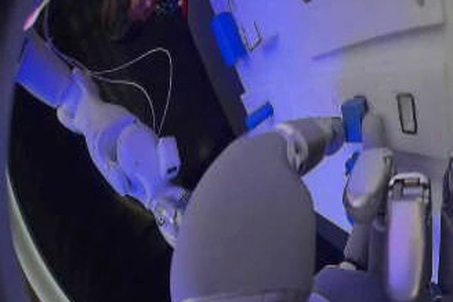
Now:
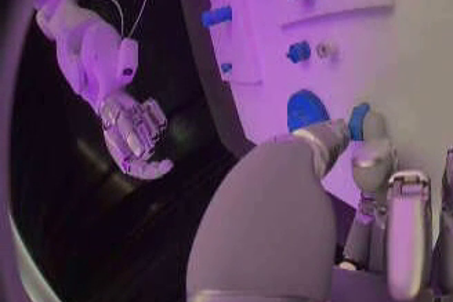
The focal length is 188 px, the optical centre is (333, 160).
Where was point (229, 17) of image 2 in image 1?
[271, 113]
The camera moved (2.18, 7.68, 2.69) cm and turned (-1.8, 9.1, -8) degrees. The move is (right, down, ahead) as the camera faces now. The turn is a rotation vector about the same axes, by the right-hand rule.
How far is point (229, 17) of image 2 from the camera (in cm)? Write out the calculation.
Same point in image 1: (271, 113)
Lens distortion: too large to triangulate
Depth by eye ≈ 19.2 cm
